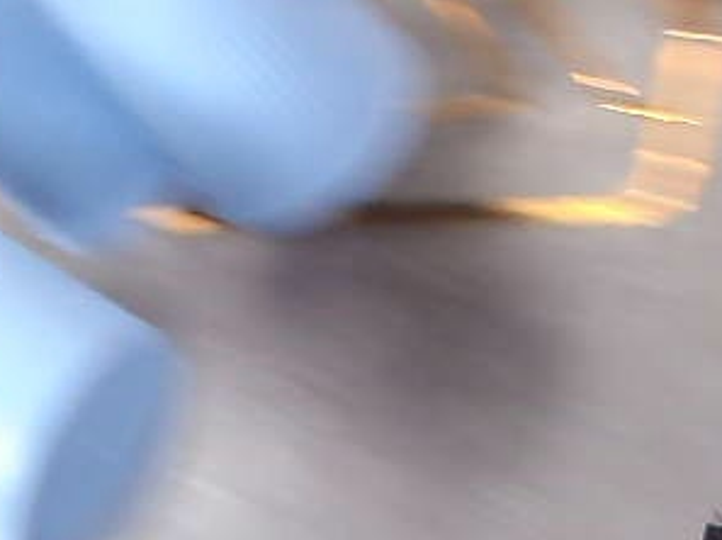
1. Distance of the spot at (606, 66) from camera < 10 cm?
Nope.
2. Is the spot at (701, 52) in excess of 18 cm from the lens?
Yep.
3. Q: distance between the spot at (701, 52) and the spot at (6, 120)? Reply in plain English.
The spot at (6, 120) lies at a distance from the spot at (701, 52) of about 21.2 cm.
4. Out of the spot at (215, 297) and the spot at (397, 380), which one is the farther away? Reply in plain English.
Of the spot at (215, 297) and the spot at (397, 380), the one sitting further away is the spot at (215, 297).
5. depth from camera for the spot at (290, 59)
Reply in plain English.
The depth at the spot at (290, 59) is 30.2 cm.
6. Any idea how far the spot at (246, 83) is from the spot at (290, 59)? Reply in plain English.
The distance from the spot at (246, 83) to the spot at (290, 59) is 1.4 cm.
7. What's the distance to the spot at (6, 120) from the camera position? Reply in plain English.
The photo places the spot at (6, 120) at a depth of 34.0 cm.
